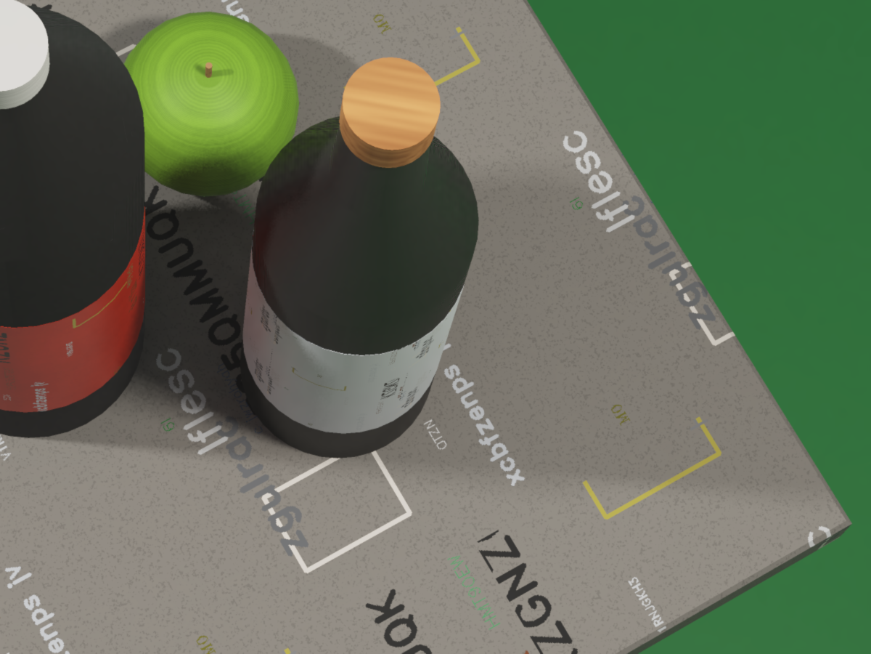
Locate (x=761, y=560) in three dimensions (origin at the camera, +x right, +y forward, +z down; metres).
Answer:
(0.127, 1.295, 0.091)

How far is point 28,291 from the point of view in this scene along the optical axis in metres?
1.096

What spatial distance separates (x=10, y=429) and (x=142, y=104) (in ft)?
0.442

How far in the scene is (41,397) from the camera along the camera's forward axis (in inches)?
48.31

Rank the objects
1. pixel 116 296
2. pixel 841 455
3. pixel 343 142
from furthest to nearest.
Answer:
pixel 841 455 > pixel 116 296 > pixel 343 142

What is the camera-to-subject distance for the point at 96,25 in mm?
1332

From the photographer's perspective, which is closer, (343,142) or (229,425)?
(343,142)

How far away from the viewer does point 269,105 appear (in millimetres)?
1268

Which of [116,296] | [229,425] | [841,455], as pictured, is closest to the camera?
[116,296]

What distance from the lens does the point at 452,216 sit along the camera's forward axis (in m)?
1.101

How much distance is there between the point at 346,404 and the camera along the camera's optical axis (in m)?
1.212

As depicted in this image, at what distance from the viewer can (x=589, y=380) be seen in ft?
4.294

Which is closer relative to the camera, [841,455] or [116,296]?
[116,296]

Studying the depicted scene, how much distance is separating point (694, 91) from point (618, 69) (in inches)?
1.97

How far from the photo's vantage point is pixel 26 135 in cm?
102.4

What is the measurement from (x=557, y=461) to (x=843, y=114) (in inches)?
33.99

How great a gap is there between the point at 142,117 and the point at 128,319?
0.481ft

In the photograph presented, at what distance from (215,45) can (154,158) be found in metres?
0.049

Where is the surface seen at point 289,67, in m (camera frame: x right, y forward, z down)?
(-0.057, 1.285, -0.100)

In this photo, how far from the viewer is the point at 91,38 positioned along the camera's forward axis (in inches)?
42.32

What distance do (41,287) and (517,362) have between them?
0.270 metres

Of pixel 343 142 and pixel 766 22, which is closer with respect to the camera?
pixel 343 142

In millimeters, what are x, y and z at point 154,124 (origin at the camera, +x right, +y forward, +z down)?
(-107, 1263, -77)
